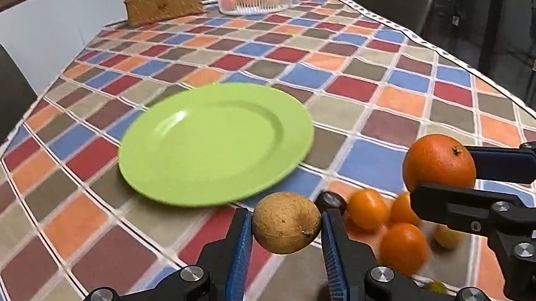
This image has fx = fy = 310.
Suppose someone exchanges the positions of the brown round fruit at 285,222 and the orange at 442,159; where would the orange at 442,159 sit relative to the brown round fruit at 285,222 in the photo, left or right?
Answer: Left.
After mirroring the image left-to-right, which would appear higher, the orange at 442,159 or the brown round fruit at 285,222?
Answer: The orange.
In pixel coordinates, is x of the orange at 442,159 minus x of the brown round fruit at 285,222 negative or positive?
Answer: Positive.
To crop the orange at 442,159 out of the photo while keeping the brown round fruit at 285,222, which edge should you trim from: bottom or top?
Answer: Top.
